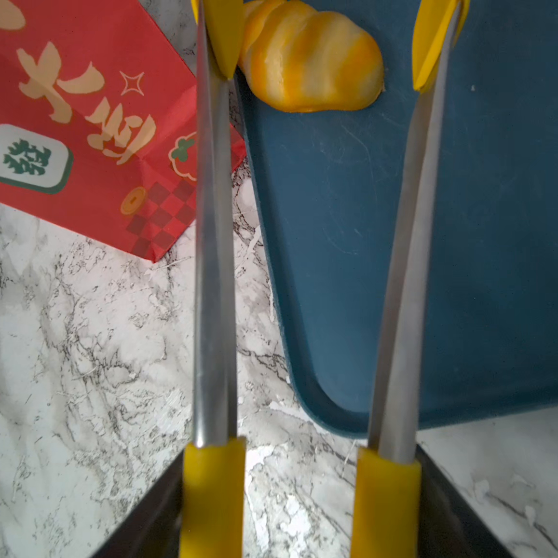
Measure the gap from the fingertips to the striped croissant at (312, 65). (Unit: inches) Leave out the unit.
7.4
